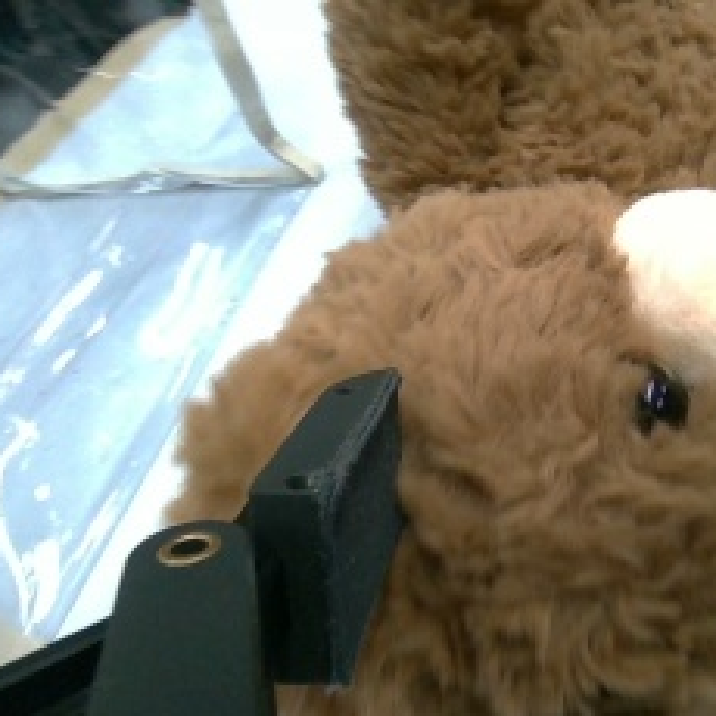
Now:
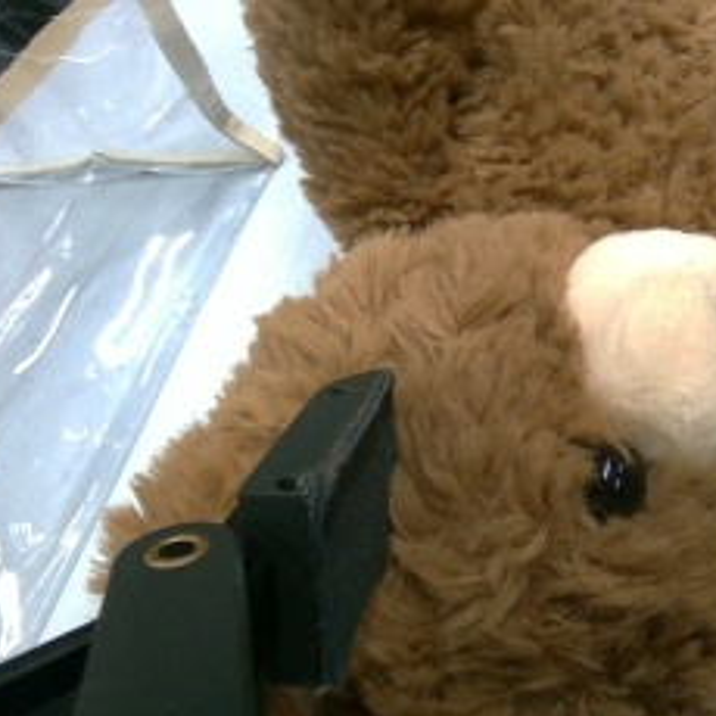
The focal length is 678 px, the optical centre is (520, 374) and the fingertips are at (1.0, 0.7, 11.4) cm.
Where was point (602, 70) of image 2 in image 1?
[643, 67]
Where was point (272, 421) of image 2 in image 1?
[333, 335]
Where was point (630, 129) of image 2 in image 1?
[667, 119]
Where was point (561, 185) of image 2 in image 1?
[604, 164]
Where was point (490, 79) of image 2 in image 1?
[538, 76]
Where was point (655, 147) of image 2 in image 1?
[690, 136]
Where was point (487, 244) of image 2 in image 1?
[539, 200]
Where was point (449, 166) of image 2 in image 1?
[499, 148]
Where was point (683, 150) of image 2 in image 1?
[715, 140]
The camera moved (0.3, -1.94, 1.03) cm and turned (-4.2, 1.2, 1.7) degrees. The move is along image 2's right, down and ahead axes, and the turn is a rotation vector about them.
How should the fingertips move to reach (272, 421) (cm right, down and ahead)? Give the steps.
Same point in image 1: (333, 335)
Lens distortion: small
Without the rotation = (333, 335) rotated by (4.2, -1.2, -1.7) degrees = (314, 290)
Parallax in y = 290 − 421 = -131 px
Pixels from centre = 290 − 374 = -84 px
Depth = (focal length × move down − pixels from centre × move ahead) / parallax = (678 × (-1.94) − (-84) × 1.03) / (-131) = (-1315.32 − (-86.52)) / (-131) = -1228.8 / (-131) = 9.4 cm
Right of the camera = (x − centre x) × depth / focal length = (272 − 520) × 9.4 / 678 = -3.4 cm
Down from the camera = (y − centre y) × depth / focal length = (421 − 374) × 9.4 / 678 = 0.7 cm
Offset = (right, down, depth) − fingertips = (-3.4, 0.7, 9.4) − (1.0, 0.7, 11.4) = (-4.4, 0.0, -2.0) cm
Would the fingertips close on that exact spot? maybe
